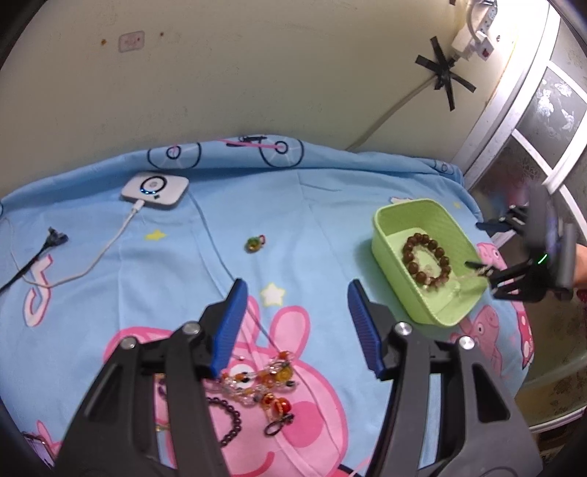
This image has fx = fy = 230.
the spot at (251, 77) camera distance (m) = 0.239
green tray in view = Yes
